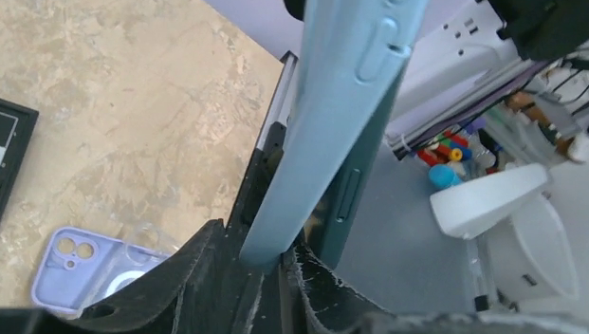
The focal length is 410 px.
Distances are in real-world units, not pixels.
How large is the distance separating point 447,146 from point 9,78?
33.21 inches

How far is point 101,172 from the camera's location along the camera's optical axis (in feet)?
1.408

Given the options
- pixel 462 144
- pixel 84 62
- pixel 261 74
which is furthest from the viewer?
pixel 462 144

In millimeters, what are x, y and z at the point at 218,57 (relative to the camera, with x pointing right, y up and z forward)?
(-123, 177, 651)

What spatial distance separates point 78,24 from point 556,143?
1.474 m

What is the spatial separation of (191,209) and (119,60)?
0.220 meters

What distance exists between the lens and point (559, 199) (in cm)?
273.6

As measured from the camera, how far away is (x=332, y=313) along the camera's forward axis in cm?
7.0

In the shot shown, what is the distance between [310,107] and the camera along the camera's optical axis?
0.085 m

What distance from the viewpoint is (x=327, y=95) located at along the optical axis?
8.2 cm

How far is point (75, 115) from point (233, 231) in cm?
22.7

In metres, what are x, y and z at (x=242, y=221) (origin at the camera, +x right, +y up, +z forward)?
(-0.068, -0.070, 0.521)

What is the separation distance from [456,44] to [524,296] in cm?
92.5

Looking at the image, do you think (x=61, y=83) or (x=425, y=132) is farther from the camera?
(x=425, y=132)

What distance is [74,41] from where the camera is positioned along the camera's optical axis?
486 millimetres

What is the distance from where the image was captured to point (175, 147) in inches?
20.06

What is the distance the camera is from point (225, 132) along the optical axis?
58.2 centimetres

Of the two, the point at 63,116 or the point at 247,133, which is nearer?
the point at 63,116

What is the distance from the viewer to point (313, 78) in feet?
0.272

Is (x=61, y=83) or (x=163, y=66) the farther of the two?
(x=163, y=66)

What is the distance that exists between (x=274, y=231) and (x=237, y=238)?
0.403m

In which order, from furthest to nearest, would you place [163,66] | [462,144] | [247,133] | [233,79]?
[462,144]
[233,79]
[247,133]
[163,66]

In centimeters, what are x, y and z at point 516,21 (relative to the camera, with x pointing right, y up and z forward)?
(20.0, 13.2, 37.5)
